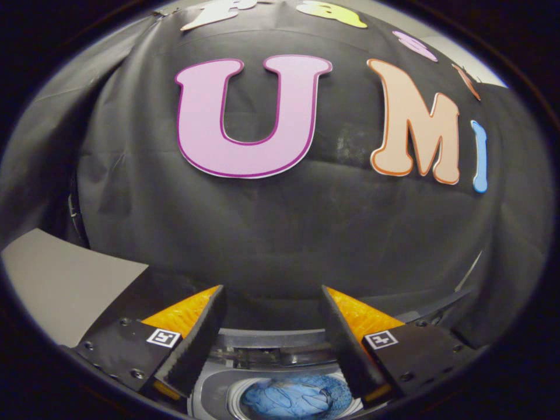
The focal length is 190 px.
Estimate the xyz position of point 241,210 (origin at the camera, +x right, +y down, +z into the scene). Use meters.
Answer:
(-0.076, 0.000, 0.368)

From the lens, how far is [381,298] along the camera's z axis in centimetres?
43.2

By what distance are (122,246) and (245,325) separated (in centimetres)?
45.6

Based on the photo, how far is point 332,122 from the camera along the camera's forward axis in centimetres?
29.3

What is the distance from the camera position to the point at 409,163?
29.5cm

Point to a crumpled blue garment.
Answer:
(296, 398)

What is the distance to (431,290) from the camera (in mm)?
448

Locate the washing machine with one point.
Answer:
(263,341)

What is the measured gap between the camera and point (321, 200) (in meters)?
0.350

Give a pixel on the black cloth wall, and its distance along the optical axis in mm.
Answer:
(275, 233), 378 mm

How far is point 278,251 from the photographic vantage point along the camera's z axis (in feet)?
1.278

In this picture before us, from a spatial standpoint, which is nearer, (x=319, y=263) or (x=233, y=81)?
(x=233, y=81)

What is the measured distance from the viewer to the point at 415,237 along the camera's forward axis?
376mm

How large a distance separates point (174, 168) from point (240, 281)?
1.073 feet

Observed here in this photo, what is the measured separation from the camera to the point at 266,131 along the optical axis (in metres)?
0.314

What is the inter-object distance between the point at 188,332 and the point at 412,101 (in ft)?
1.619

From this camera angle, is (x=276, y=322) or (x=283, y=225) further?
(x=276, y=322)

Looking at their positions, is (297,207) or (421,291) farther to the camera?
(421,291)

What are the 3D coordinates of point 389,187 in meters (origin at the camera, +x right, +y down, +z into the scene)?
(0.218, -0.054, 0.336)

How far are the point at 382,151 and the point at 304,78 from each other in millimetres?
204
